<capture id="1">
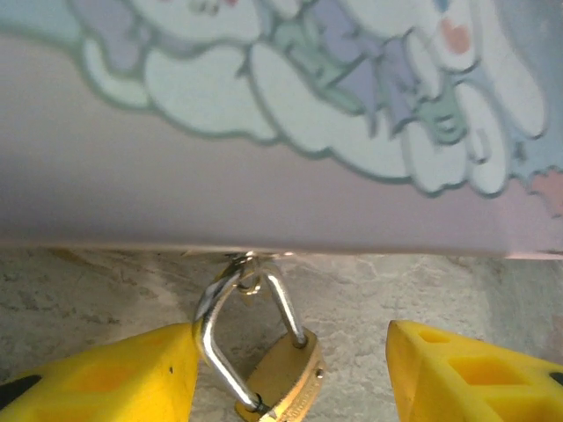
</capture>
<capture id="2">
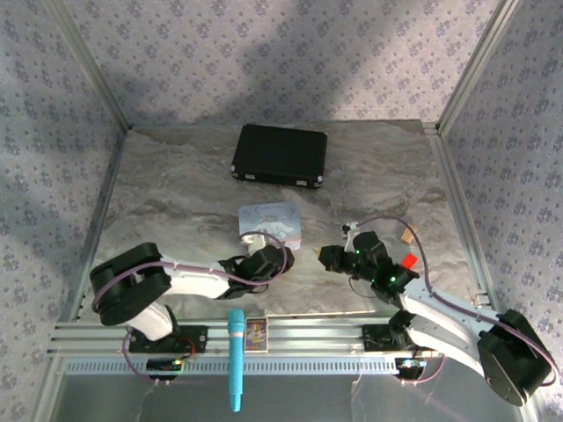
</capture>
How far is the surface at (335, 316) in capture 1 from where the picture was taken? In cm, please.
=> 13.6
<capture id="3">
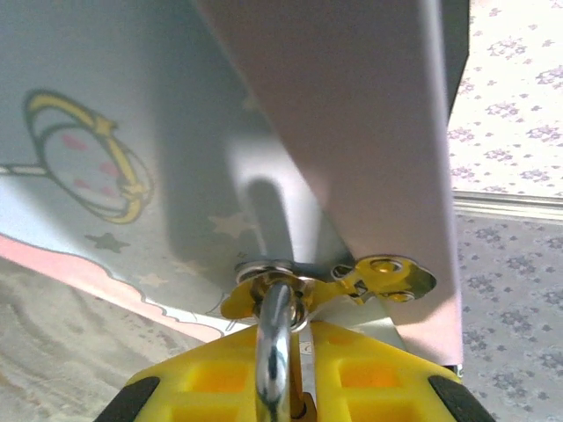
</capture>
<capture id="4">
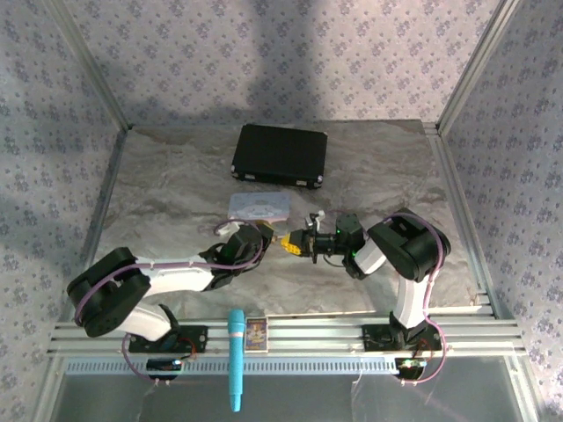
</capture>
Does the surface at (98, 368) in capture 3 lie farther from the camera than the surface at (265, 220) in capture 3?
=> Yes.
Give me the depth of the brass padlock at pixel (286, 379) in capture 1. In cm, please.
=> 9.8
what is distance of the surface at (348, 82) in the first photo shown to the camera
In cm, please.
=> 4.3
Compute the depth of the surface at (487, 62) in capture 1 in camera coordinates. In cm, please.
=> 6.7
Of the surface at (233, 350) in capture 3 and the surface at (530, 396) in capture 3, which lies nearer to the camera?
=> surface at (233, 350) in capture 3
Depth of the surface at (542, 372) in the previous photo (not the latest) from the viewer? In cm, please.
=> 58.4
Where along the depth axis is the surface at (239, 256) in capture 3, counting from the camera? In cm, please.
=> 7.3
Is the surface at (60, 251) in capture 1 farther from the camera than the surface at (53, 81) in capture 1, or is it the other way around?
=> surface at (60, 251) in capture 1
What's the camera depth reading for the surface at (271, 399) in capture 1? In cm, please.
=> 9.3
